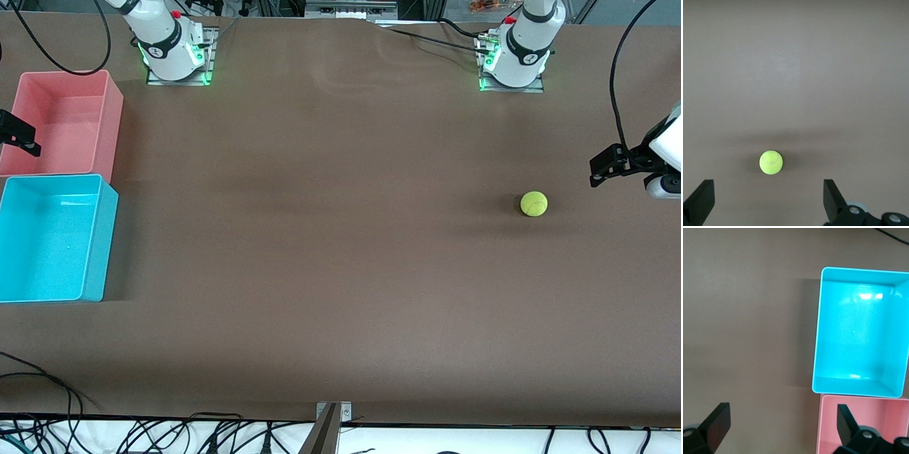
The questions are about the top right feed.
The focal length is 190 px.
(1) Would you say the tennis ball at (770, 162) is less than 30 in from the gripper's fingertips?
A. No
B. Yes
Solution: B. Yes
